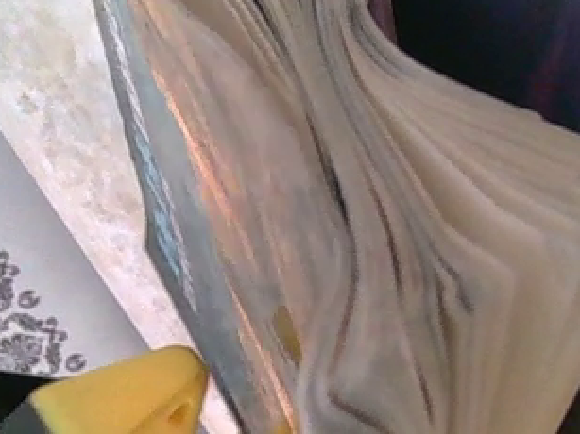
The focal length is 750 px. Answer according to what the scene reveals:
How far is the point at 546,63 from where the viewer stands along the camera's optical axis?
0.382ft

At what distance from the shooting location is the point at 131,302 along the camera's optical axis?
52.0 centimetres

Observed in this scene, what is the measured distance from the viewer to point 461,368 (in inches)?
3.10

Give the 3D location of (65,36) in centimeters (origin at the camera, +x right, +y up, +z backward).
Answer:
(-8.8, 7.1, -32.7)

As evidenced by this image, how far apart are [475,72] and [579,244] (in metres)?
0.06

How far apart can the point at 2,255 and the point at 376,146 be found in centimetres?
53.8

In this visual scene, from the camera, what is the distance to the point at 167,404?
17.5cm

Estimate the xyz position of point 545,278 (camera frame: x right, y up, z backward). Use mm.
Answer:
(29, -7, -82)

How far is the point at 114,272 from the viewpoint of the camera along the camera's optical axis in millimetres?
510

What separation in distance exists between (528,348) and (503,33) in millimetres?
61

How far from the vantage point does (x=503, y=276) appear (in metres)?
0.08

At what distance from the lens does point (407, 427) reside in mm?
77

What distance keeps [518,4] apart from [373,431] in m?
0.08

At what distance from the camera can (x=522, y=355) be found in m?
0.08

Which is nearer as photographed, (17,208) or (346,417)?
(346,417)

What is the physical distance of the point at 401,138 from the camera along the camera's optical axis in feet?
0.31

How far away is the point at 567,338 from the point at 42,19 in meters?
0.30

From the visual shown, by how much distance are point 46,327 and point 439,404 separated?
0.56 metres

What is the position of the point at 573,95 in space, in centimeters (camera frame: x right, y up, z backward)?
(4.4, 1.9, -11.3)
